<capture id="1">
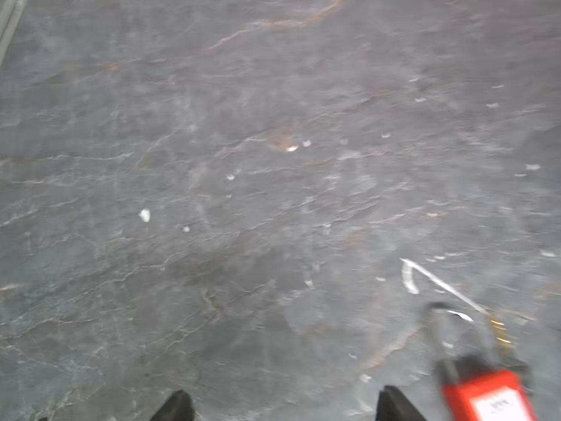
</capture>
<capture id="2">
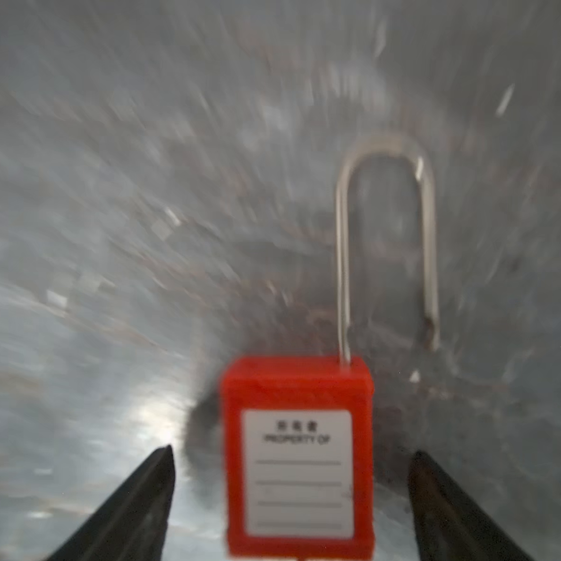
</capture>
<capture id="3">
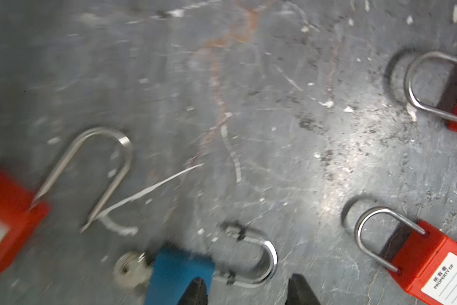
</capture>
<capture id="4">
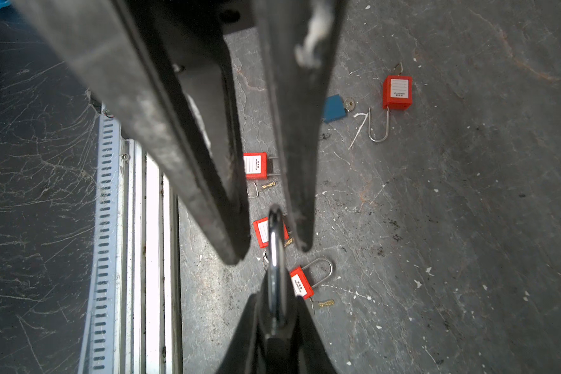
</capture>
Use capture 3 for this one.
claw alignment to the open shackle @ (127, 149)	Left: 6.5cm, up: 2.1cm.
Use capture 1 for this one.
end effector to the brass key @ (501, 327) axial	9.8cm.
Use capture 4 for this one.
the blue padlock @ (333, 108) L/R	Right.
